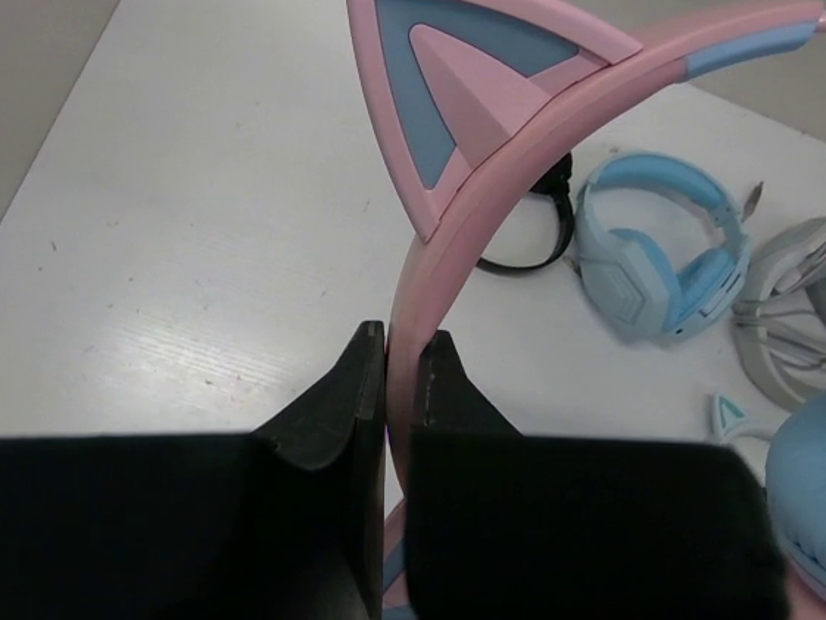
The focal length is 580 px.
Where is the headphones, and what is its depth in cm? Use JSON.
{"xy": [648, 299], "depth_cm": 55.3}
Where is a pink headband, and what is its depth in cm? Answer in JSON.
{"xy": [514, 122], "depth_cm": 10.5}
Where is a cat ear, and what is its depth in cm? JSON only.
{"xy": [466, 52], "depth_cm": 10.1}
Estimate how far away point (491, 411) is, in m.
0.09
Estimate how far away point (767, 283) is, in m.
0.64
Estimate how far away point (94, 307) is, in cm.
50.4
